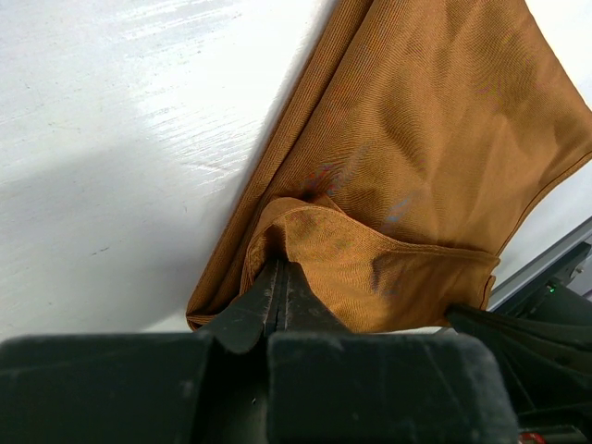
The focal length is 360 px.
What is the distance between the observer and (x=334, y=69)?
11.8cm

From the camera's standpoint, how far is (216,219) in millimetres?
126

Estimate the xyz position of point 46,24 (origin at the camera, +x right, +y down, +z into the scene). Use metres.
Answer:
(-0.053, -0.042, 0.075)

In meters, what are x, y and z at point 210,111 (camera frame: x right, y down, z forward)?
(-0.025, -0.033, 0.104)

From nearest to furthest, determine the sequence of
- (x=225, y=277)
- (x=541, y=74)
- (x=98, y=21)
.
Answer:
(x=98, y=21)
(x=225, y=277)
(x=541, y=74)

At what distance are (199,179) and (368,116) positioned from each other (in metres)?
0.066

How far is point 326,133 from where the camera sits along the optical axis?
0.128 m

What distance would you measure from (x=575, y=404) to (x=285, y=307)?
224 mm

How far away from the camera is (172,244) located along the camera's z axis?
0.121 metres

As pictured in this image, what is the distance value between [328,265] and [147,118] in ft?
0.340

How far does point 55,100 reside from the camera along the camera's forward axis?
0.271ft

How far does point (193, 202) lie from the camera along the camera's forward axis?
117mm

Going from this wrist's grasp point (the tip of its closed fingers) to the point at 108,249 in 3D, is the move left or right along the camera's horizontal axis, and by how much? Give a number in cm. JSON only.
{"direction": "left", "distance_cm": 5.2}

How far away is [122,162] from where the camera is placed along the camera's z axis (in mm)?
98

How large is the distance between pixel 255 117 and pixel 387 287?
14.1 centimetres

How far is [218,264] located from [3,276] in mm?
62

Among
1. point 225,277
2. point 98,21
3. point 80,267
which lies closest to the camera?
point 98,21

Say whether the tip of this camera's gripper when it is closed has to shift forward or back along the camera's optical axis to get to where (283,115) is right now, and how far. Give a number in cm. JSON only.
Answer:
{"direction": "back", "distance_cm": 3.1}

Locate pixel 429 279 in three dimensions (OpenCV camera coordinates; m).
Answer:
(0.088, 0.035, 0.243)

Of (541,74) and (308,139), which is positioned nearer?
(308,139)

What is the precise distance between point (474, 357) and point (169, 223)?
0.102 meters

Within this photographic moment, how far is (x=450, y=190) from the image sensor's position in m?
0.198

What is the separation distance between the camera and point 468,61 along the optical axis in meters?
0.151

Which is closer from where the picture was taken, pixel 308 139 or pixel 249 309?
pixel 249 309

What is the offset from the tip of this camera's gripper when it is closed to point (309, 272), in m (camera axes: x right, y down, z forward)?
(0.011, 0.004, 0.014)

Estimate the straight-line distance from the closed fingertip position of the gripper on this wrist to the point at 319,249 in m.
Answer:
0.018

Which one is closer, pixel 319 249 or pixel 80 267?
pixel 80 267
